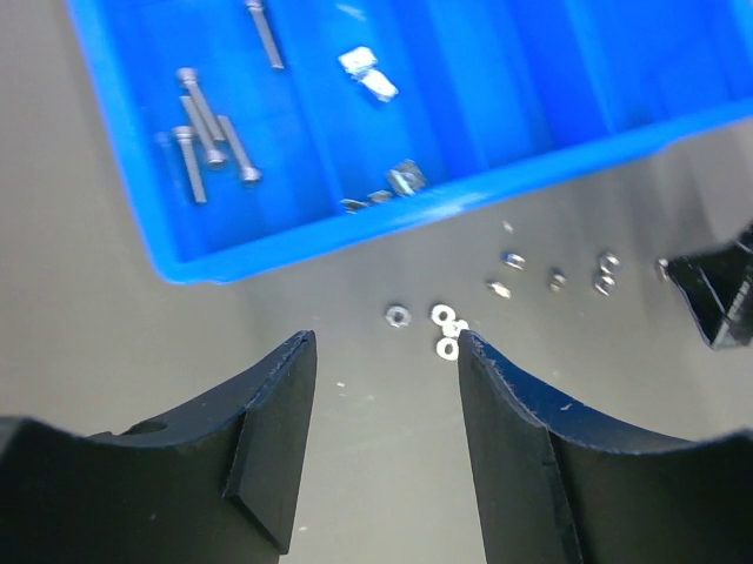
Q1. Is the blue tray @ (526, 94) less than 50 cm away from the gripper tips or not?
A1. Yes.

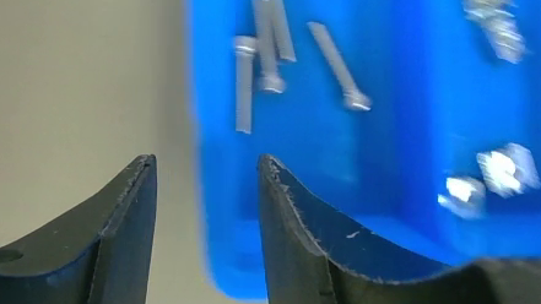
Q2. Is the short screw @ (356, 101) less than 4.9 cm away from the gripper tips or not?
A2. No.

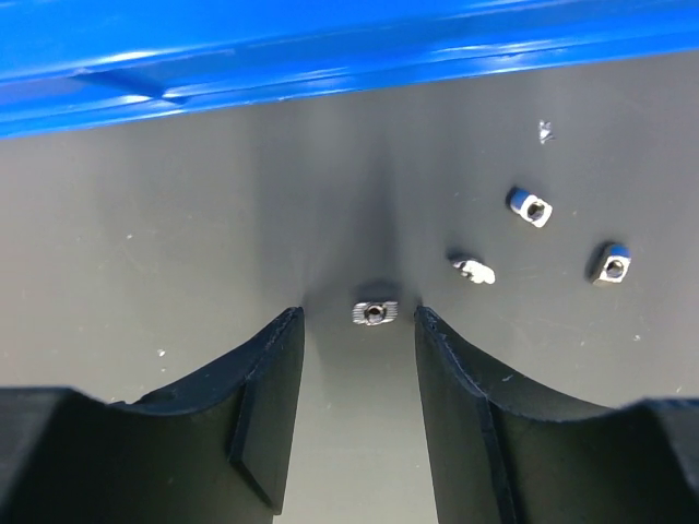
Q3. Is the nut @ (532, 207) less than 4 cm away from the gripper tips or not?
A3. No.

